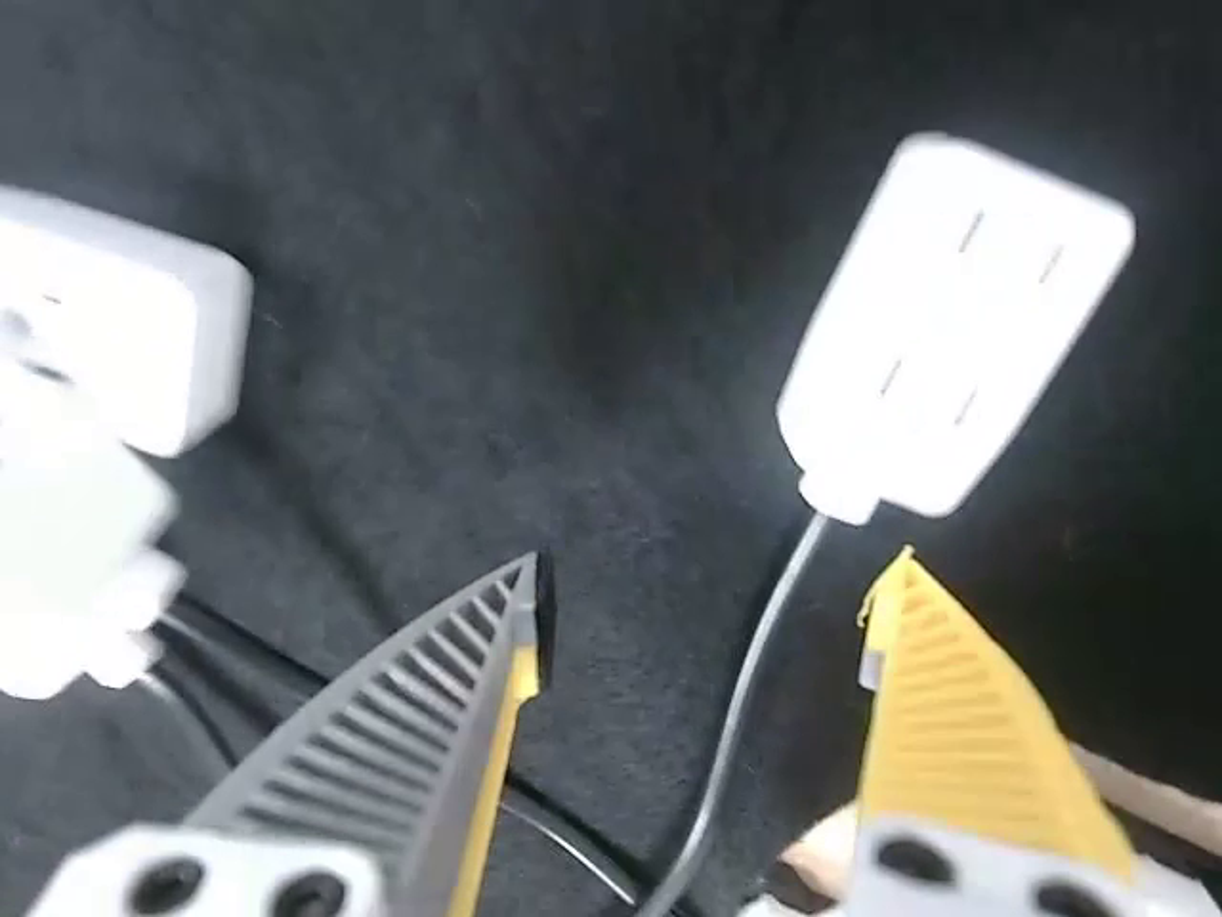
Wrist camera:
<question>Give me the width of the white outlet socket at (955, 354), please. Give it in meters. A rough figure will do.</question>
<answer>0.03 m</answer>
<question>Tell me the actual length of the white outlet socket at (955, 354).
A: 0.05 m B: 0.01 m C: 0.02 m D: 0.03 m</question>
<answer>A</answer>
